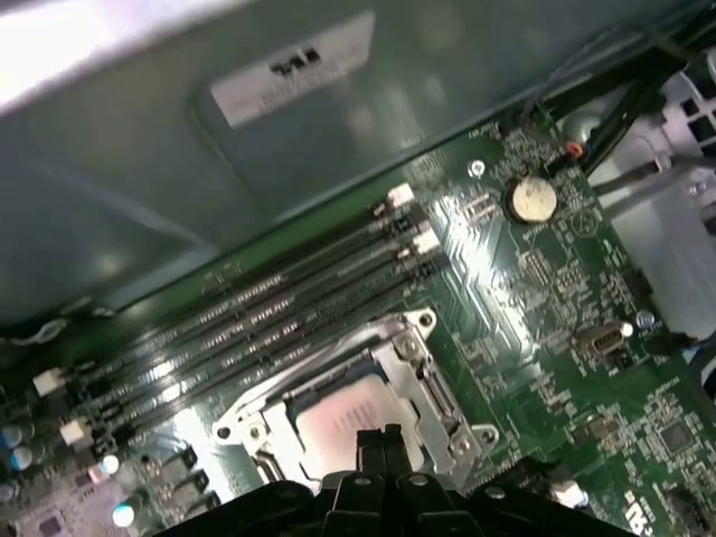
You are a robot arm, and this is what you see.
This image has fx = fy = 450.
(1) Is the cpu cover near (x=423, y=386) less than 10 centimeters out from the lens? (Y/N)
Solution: N
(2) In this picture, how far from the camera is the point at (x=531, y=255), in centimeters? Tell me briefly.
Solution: The z-distance from the camera to the point at (x=531, y=255) is 19.4 centimeters.
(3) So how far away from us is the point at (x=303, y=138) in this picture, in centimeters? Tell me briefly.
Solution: The estimated depth of the point at (x=303, y=138) from the camera is 11.0 centimeters.
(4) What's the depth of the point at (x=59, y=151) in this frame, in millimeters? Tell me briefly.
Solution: Relative to the camera, the point at (x=59, y=151) sits at a depth of 65 millimeters.
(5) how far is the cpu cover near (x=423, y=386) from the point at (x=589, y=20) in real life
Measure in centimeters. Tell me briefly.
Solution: The distance separating the point at (x=589, y=20) and the cpu cover near (x=423, y=386) is roughly 14.0 centimeters.
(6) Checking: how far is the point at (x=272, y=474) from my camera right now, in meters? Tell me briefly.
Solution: Along the camera's viewing axis, the point at (x=272, y=474) is 0.175 meters out.
